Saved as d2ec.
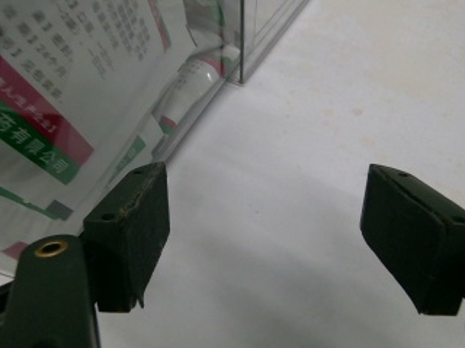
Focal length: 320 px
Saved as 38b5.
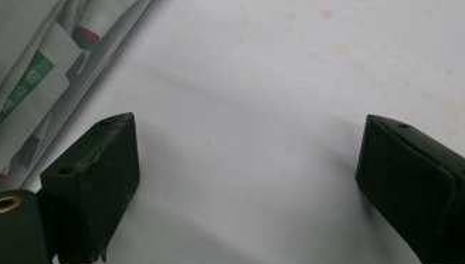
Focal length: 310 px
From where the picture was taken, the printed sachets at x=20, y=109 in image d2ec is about 75 mm away.
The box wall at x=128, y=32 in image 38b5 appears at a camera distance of 118 mm.
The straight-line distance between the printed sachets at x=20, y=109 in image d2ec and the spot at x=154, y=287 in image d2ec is 77 mm.
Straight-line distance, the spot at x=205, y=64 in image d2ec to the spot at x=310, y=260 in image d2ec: 107 mm.
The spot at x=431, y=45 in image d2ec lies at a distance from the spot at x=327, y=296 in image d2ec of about 178 mm.
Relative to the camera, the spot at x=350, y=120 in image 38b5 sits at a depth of 115 mm.
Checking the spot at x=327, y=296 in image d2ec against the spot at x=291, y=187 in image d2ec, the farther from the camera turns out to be the spot at x=291, y=187 in image d2ec.
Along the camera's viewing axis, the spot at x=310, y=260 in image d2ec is 126 mm out.
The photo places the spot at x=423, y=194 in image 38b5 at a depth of 69 mm.
